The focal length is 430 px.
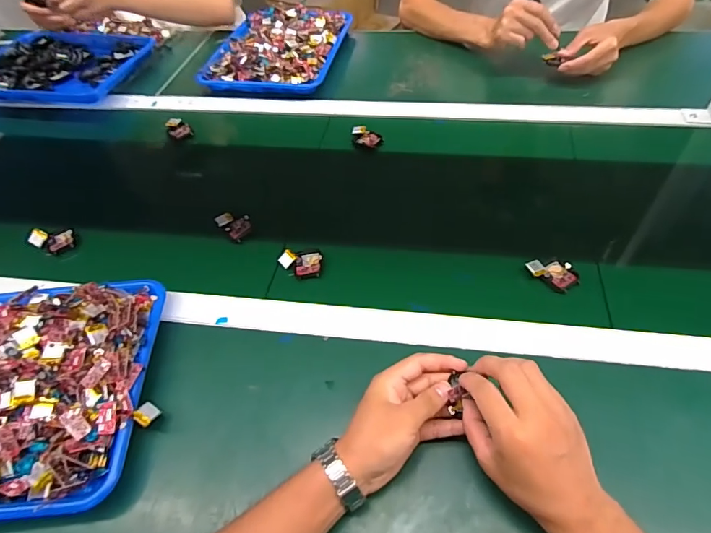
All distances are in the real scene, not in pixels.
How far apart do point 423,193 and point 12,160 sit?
1.416m

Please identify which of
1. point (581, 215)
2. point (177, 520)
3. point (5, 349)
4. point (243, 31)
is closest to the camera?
point (177, 520)

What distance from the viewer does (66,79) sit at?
86.5 cm

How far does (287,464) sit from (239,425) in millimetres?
64

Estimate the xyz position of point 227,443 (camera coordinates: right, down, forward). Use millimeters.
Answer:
(-123, 174, 436)

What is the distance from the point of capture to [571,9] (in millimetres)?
883

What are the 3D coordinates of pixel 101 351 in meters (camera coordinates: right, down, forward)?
(-0.255, 0.086, 0.460)

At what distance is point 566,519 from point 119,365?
42.8cm

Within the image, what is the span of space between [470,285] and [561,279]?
141mm

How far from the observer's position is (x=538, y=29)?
0.722 metres

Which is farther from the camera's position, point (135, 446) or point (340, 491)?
point (135, 446)

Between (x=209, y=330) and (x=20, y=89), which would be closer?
(x=209, y=330)

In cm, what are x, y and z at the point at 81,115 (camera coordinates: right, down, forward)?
(-50.3, -28.0, 84.4)

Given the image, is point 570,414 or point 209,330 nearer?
point 570,414

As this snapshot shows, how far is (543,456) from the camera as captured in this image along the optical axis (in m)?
0.309

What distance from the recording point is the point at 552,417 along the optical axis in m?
0.316

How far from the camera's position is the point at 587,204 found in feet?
3.272

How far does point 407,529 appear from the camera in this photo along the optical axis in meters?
0.376

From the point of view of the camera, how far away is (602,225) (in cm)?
99.4

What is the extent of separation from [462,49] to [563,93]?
232 mm

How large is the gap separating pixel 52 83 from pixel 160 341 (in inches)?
25.87

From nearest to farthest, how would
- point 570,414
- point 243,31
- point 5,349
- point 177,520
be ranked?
point 570,414 → point 177,520 → point 5,349 → point 243,31

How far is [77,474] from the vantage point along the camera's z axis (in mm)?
426
